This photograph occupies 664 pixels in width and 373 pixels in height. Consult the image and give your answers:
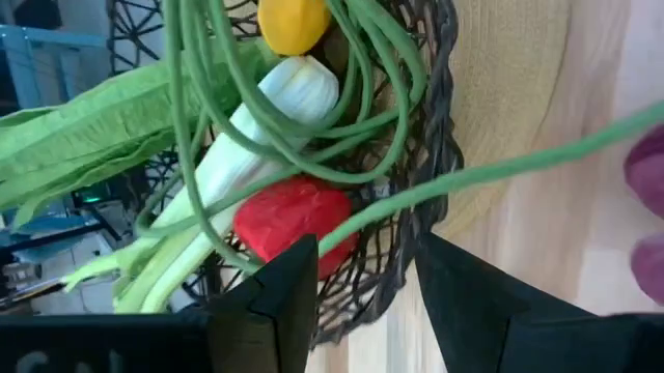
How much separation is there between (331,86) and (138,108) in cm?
15.2

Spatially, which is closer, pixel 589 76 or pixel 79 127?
pixel 589 76

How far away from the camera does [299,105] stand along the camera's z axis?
23.5cm

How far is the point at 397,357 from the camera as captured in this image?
11.85 inches

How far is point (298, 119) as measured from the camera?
237 millimetres

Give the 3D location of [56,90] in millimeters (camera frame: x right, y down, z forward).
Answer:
(-1938, -691, 2311)

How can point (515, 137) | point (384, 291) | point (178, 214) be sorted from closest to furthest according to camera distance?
point (384, 291) < point (515, 137) < point (178, 214)

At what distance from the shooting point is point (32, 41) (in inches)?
83.84

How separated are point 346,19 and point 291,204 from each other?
12.2 cm

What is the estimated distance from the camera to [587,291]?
7.93 inches

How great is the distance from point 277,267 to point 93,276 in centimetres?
29.5

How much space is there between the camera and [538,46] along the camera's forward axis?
0.190 m

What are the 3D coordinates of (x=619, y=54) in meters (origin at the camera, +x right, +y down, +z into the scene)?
(0.146, -0.070, 0.171)

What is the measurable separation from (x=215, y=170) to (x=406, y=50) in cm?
15.3

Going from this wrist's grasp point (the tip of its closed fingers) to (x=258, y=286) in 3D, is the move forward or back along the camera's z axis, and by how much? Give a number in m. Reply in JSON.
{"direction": "back", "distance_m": 0.040}

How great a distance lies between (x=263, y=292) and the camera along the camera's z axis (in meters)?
0.067

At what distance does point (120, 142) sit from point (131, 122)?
0.065 ft

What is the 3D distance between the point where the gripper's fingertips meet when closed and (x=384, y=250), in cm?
16.5

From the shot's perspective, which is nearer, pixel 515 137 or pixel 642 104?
pixel 642 104

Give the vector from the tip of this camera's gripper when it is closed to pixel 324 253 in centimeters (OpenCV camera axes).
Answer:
(-1.7, 2.3, 11.3)

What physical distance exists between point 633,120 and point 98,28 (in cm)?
298.8

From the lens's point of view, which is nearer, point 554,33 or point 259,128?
point 554,33

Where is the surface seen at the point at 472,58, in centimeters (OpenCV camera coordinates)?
(8.7, -8.3, 21.2)

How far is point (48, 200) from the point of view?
11.55 inches

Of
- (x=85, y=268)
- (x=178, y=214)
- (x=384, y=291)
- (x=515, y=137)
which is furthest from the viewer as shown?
(x=85, y=268)

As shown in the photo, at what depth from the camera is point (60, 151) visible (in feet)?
0.874

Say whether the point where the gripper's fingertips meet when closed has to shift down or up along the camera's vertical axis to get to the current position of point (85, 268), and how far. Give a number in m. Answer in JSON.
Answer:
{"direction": "down", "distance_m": 0.051}
